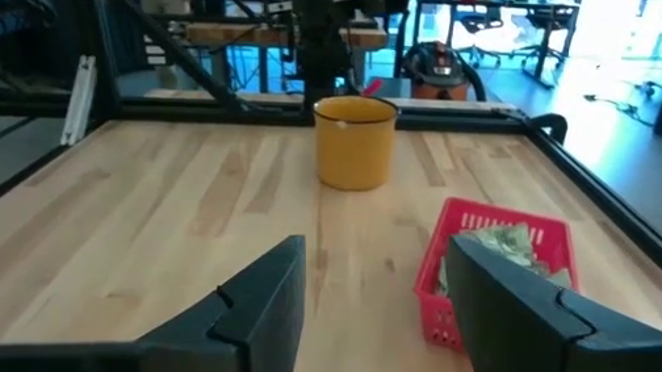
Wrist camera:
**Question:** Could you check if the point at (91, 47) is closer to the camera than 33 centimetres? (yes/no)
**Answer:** no

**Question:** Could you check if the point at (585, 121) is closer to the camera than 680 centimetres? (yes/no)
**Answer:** yes

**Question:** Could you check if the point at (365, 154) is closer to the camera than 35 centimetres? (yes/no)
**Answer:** no

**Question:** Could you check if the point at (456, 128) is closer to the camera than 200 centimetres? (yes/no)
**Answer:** yes

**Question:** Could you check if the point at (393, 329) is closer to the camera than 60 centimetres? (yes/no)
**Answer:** yes

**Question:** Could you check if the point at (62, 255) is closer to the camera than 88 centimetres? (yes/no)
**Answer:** yes

